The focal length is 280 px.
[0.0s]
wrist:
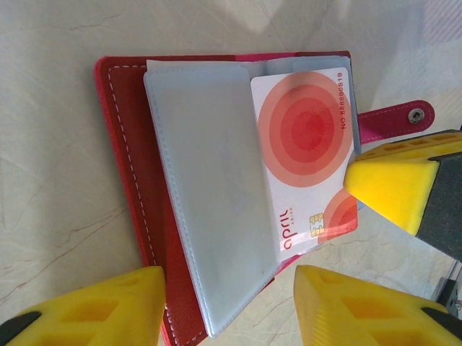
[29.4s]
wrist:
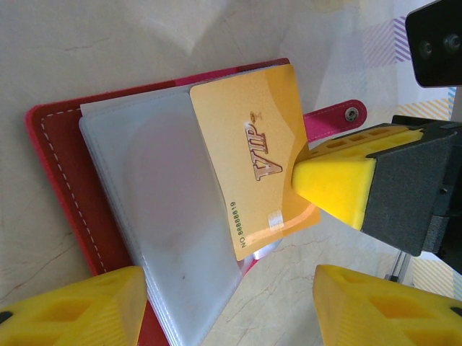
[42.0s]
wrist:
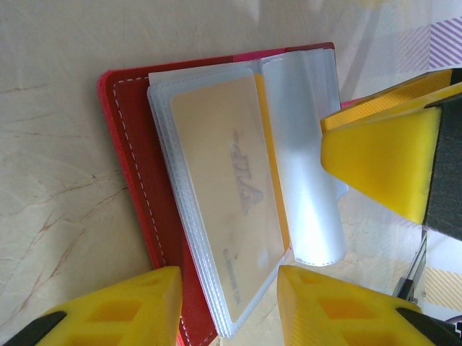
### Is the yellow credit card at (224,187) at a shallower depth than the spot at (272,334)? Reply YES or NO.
YES

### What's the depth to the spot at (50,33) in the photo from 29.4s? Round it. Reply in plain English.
0.08 m from the camera.

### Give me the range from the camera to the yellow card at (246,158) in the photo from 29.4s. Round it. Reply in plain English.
Approximately 0.13 m.

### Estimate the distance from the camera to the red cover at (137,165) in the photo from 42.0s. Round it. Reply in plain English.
0.08 m, roughly.

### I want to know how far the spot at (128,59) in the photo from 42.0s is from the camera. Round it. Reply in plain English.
0.08 m or so.

